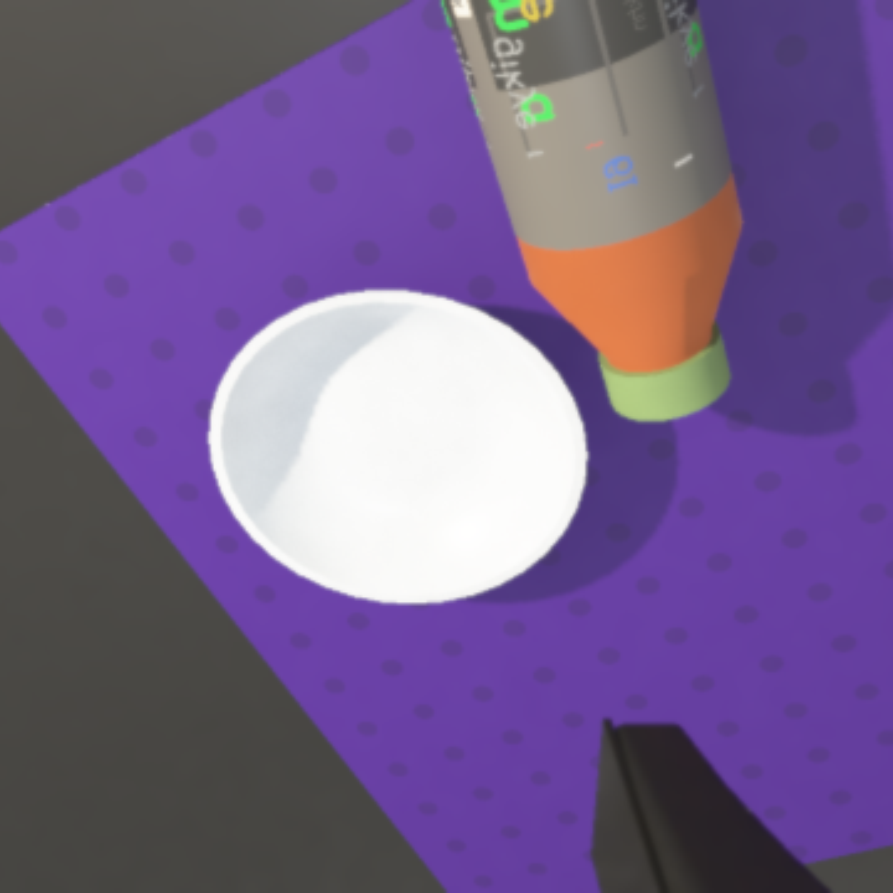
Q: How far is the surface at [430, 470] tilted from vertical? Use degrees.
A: 90°
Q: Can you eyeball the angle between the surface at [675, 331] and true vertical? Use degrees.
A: 59°
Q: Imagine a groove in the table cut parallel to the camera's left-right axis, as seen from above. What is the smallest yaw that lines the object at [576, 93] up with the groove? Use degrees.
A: 72°
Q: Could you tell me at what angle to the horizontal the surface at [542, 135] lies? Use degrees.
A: 26°
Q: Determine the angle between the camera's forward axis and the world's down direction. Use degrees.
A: 34°
